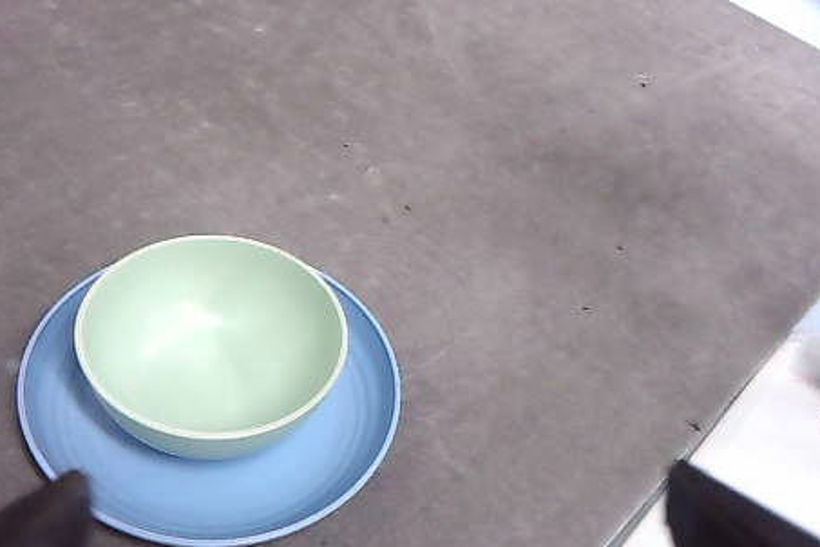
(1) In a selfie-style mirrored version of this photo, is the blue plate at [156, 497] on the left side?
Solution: No.
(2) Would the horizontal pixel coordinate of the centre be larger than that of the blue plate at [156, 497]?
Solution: Yes.
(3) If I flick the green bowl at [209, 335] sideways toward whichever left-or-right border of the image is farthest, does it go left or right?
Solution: Right.
